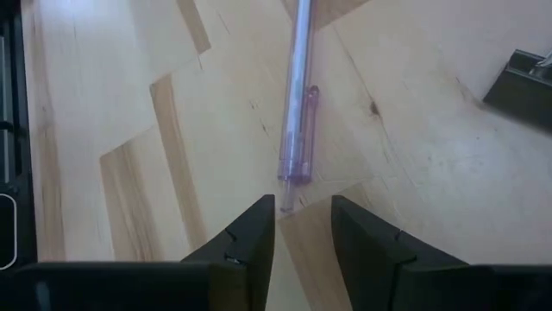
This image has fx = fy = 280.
Is the purple pen at (302, 93) inside 9 centimetres of the manipulator's finger tips?
yes
